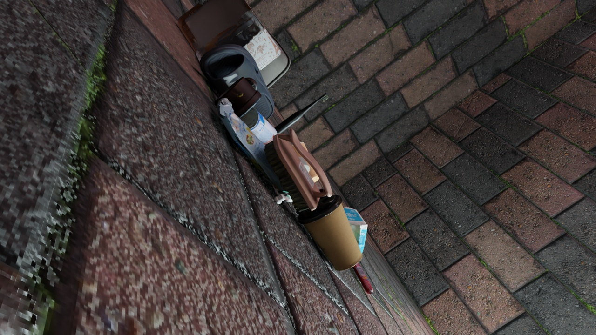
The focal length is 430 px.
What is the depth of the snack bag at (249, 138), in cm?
77.2
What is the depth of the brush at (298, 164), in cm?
75.6
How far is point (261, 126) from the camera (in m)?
0.933
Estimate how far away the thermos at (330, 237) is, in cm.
81.4
